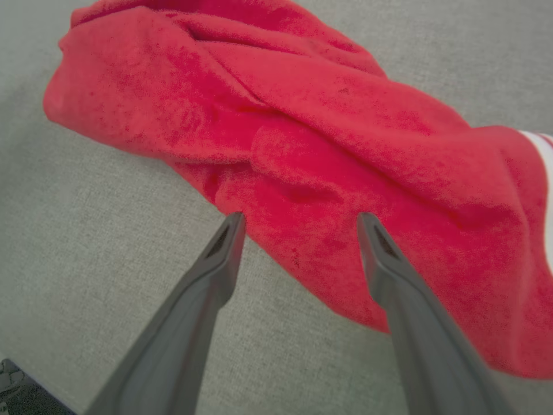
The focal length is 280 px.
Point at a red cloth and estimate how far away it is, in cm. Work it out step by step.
Pixel: (334, 132)
Endpoints: (318, 297), (416, 90)
Span in the image = sqrt((416 - 318)^2 + (297 - 90)^2) = 229 px
Physical span ≈ 11.0 cm
Distance = focal length * physical span / span in the image = 280 * 11.0 / 229 = 13.4 cm
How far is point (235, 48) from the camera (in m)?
0.15
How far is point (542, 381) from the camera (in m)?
0.12
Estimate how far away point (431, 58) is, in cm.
20.1
